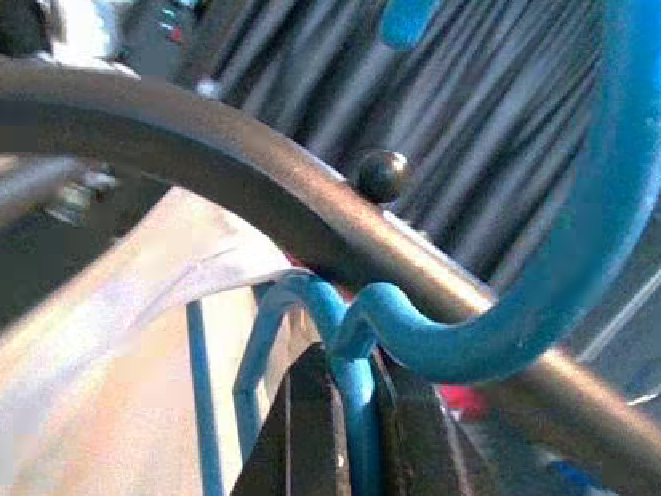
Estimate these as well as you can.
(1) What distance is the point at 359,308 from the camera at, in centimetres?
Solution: about 8.1 cm
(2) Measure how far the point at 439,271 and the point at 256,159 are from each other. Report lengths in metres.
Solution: about 0.033 m
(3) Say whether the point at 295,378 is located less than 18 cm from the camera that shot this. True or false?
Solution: true
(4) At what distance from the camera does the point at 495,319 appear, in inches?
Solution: about 2.6 in
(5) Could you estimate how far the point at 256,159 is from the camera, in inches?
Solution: about 4.0 in
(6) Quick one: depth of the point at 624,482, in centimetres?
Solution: about 9.2 cm
